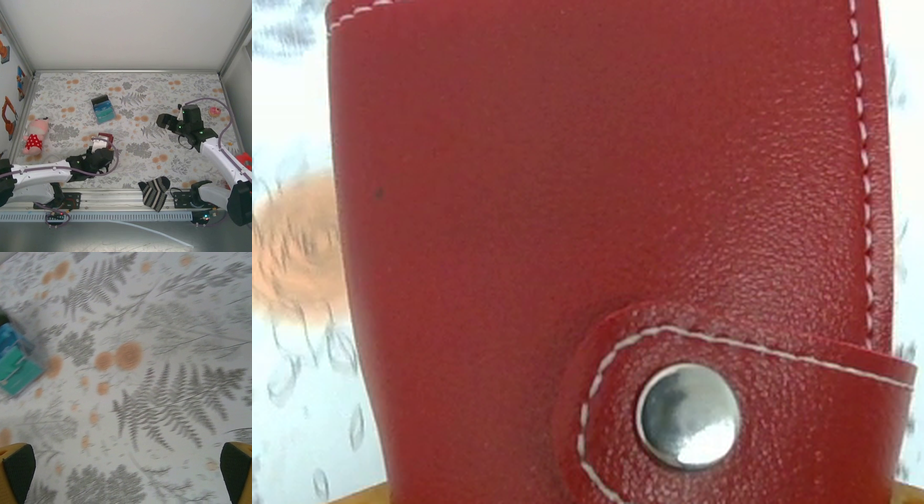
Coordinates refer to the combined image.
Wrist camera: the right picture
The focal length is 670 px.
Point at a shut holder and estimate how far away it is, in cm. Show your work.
Pixel: (596, 234)
Opposite edges: (358, 347), (891, 294)
Size in the image = sqrt((891 - 358)**2 + (347 - 294)**2) = 536 px
True size ~ 5.7 cm
Depth = focal length * true size / size in the image = 670 * 5.7 / 536 = 7.1 cm
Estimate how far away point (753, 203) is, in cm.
6.7
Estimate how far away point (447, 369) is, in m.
0.068
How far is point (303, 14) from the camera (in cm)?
22.2
